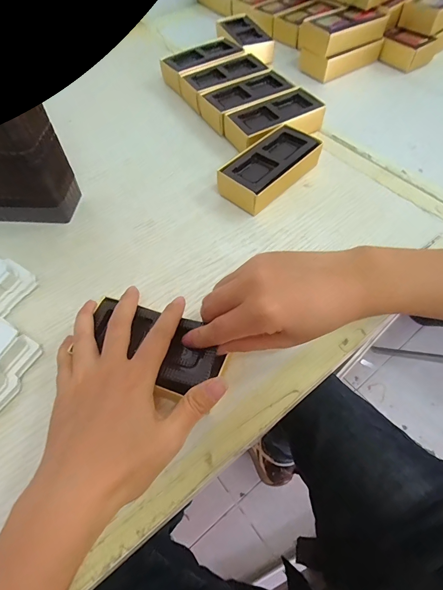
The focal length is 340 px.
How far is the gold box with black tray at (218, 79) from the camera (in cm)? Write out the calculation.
Opposite edges: (184, 100), (252, 55)
Real span ≈ 11.7 cm
Span in pixels = √((252 - 184)² + (100 - 55)²) = 82 px
Depth = focal length · real span / span in pixels = 340 · 11.7 / 82 = 48.5 cm
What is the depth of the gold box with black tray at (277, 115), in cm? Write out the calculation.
Opposite edges: (224, 131), (325, 105)
Real span ≈ 13.2 cm
Span in pixels = √((325 - 224)² + (131 - 105)²) = 104 px
Depth = focal length · real span / span in pixels = 340 · 13.2 / 104 = 43.2 cm
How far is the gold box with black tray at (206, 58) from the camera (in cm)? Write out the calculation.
Opposite edges: (164, 81), (229, 39)
Real span ≈ 11.6 cm
Span in pixels = √((229 - 164)² + (81 - 39)²) = 77 px
Depth = focal length · real span / span in pixels = 340 · 11.6 / 77 = 51.2 cm
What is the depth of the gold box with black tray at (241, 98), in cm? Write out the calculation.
Opposite edges: (205, 121), (276, 72)
Real span ≈ 11.5 cm
Span in pixels = √((276 - 205)² + (121 - 72)²) = 86 px
Depth = focal length · real span / span in pixels = 340 · 11.5 / 86 = 45.5 cm
